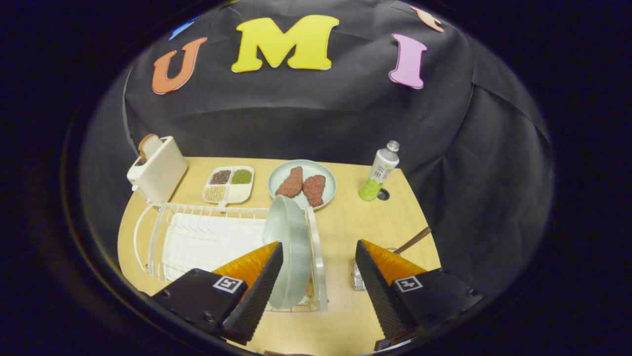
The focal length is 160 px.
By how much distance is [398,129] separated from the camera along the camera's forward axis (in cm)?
57.5

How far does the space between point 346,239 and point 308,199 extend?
0.159m

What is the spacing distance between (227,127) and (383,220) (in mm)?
662

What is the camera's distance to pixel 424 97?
0.443 m

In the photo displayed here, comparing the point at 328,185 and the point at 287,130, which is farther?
the point at 287,130

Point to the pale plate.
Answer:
[290, 247]

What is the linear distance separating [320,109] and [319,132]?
107mm

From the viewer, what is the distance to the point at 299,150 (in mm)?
633

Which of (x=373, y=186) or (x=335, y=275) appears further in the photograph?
(x=373, y=186)

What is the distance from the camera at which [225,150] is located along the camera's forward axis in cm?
59.3

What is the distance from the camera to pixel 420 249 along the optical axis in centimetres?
35.1

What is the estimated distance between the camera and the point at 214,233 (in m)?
0.315

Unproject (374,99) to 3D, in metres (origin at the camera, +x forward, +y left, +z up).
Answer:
(0.474, -0.192, 0.342)

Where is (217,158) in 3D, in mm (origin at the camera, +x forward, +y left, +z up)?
(554, 428, 113)

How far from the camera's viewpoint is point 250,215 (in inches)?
14.67

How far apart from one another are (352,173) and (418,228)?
31.4 cm

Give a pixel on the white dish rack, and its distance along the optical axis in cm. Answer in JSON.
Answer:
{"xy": [197, 237], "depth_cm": 29.3}

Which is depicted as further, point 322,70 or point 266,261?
point 322,70

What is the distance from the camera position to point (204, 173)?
470 mm
